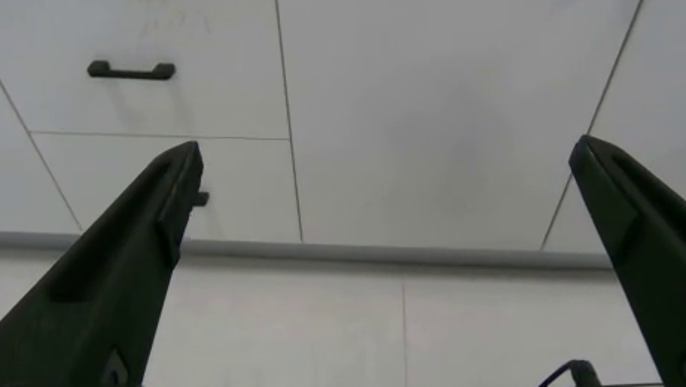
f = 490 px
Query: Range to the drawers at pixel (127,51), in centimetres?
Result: The drawers at pixel (127,51) sits about 59.5 cm away.
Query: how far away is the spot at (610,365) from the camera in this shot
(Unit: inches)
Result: Approximately 29.9 in.
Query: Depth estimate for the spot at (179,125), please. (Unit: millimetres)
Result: Close to 664 mm.
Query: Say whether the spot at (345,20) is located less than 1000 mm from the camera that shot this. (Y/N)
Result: Y
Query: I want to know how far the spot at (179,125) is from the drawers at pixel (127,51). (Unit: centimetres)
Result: Around 11.4 cm.
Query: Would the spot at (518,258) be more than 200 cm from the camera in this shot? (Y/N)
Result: N
